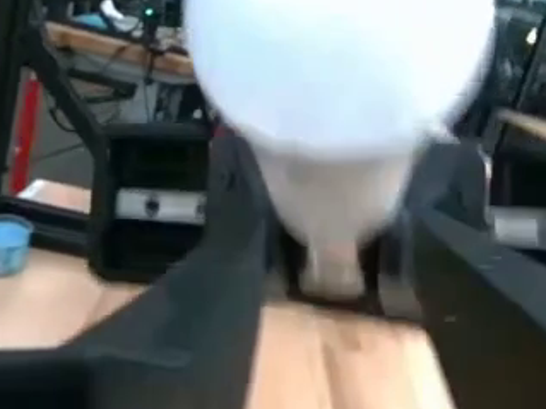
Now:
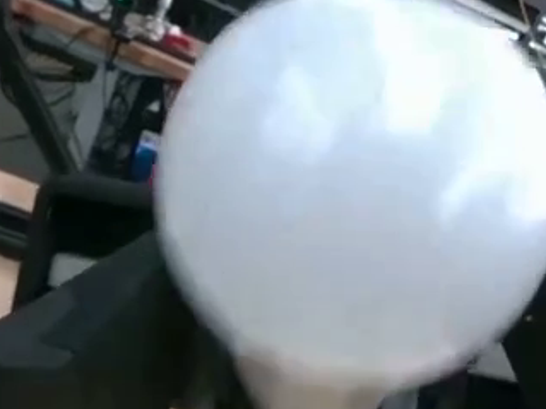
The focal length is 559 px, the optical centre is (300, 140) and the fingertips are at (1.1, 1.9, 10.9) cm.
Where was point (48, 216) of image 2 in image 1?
[108, 156]
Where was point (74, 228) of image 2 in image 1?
[133, 165]
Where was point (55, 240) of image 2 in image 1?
[117, 180]
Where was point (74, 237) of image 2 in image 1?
[134, 174]
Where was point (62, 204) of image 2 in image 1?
[118, 145]
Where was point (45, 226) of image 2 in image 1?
[106, 167]
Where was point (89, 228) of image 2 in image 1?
[148, 165]
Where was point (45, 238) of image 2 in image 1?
[107, 181]
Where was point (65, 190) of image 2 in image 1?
[120, 133]
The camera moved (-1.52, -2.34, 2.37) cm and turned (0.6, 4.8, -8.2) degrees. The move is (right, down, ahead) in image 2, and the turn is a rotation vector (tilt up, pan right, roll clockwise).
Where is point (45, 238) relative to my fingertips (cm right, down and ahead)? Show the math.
In image 1: (107, 181)
Lens distortion: small
With the camera's turn undone = (107, 181) rotated by (-0.6, -4.8, 8.2) degrees = (48, 156)
Parallax in y = 156 - 238 = -82 px
Pixels from centre = 156 - 140 = 16 px
Depth = (focal length * move down - pixels from centre * move ahead) / parallax = (559 * (-2.34) - 16 * 2.37) / (-82) = (-1308.06 - 37.92) / (-82) = -1345.98 / (-82) = 16.4 cm
Right of the camera = (x - centre x) * depth / focal length = (45 - 300) * 16.4 / 559 = -7.5 cm
Down from the camera = (y - centre y) * depth / focal length = (238 - 140) * 16.4 / 559 = 2.9 cm
Offset = (right, down, depth) - fingertips = (-7.5, 2.9, 16.4) - (1.1, 1.9, 10.9) = (-8.6, 1.0, 5.5) cm
Would closing now pinch that exact spot? no
